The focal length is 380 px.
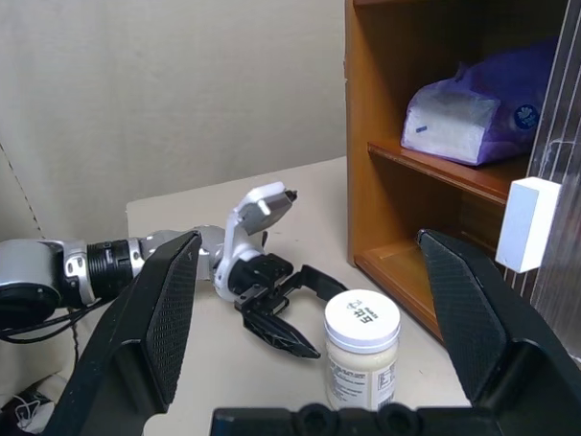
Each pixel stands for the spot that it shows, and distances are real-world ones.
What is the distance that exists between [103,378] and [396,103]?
1.215 feet

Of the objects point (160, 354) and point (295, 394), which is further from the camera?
point (295, 394)

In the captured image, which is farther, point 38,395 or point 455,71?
point 38,395

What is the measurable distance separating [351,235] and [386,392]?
0.192 metres

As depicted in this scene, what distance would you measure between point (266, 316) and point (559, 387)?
28.4 cm

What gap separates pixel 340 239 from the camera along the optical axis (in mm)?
511

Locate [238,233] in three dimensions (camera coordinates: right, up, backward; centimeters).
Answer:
(-4.9, -1.4, -35.2)

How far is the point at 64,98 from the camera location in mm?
789

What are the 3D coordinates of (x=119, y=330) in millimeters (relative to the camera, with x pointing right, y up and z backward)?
(-32, -21, -68)

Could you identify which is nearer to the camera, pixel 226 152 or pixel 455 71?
pixel 455 71

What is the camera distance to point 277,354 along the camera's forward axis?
0.347 m

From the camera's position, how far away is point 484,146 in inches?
11.40

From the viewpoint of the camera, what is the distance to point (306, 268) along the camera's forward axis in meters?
0.385

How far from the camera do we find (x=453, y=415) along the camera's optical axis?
0.200ft

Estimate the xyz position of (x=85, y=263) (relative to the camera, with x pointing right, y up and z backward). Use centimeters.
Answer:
(-19.1, -4.3, -34.3)

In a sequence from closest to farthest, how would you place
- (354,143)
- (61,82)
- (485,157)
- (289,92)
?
(485,157), (354,143), (61,82), (289,92)

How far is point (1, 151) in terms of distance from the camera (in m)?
0.784

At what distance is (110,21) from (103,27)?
0.020 meters

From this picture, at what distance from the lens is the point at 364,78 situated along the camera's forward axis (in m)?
0.352

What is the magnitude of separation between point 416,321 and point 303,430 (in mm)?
340

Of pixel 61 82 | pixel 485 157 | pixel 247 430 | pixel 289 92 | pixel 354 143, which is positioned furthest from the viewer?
pixel 289 92

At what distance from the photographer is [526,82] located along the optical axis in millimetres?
291

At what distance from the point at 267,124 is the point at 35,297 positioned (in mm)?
749
